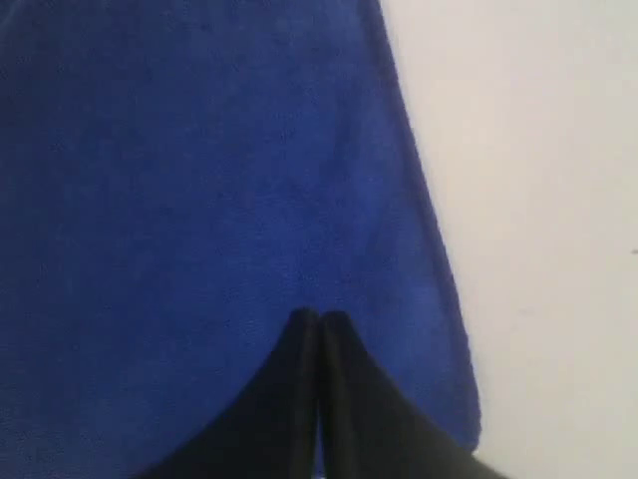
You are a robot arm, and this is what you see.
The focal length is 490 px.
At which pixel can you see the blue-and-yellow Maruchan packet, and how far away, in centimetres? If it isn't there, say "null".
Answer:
null
